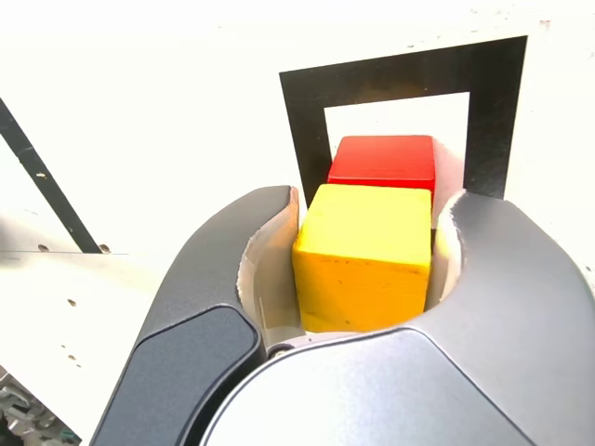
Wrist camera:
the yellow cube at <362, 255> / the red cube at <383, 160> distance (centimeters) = 6.2
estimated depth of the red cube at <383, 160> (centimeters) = 14.8
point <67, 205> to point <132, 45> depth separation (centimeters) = 8.1
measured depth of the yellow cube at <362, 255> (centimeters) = 9.9
